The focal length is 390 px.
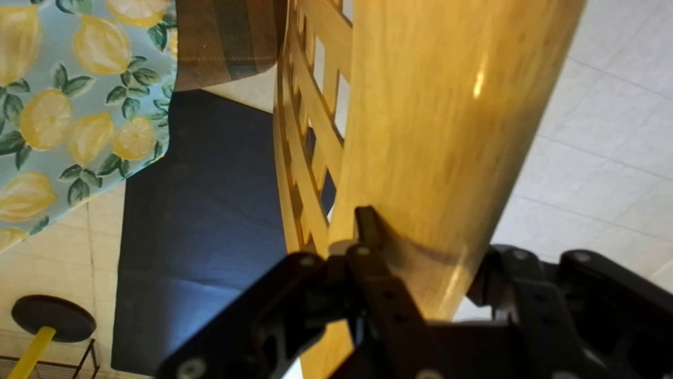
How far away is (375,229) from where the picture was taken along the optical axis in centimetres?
14.6

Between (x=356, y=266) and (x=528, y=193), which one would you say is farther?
(x=528, y=193)

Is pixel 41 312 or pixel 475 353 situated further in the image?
pixel 41 312

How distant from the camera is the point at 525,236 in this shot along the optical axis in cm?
142.3

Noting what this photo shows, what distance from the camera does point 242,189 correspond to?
1360mm

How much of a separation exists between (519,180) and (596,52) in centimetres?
42.7

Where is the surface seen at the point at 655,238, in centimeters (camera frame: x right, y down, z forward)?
(116.1, 18.0, 141.3)

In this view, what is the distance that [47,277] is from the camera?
5.496ft

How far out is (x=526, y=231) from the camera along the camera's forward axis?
140.8 centimetres

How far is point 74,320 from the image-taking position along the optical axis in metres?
1.826

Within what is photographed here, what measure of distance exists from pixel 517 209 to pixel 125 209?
1.423 meters

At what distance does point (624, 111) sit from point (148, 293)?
6.209 ft

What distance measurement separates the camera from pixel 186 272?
1.610 metres

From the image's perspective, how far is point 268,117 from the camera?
118.2cm

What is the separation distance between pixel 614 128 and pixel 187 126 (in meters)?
1.294

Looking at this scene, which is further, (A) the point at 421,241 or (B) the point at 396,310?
(A) the point at 421,241

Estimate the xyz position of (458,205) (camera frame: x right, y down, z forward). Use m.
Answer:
(0.041, 0.005, 0.130)
